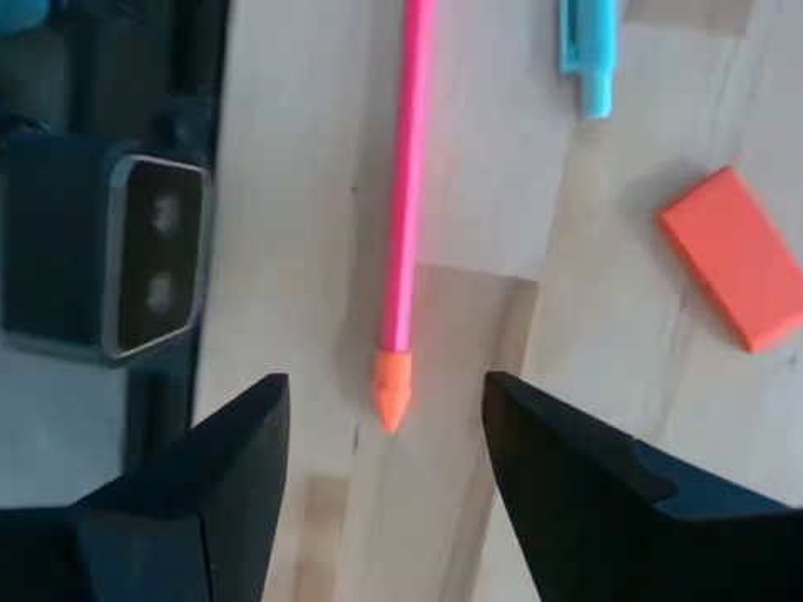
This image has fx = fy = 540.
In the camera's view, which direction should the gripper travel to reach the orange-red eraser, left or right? right
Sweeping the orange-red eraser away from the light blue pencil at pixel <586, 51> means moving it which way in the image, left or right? right
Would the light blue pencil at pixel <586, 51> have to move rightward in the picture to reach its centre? no
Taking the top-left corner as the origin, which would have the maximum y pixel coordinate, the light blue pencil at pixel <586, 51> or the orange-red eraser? the orange-red eraser
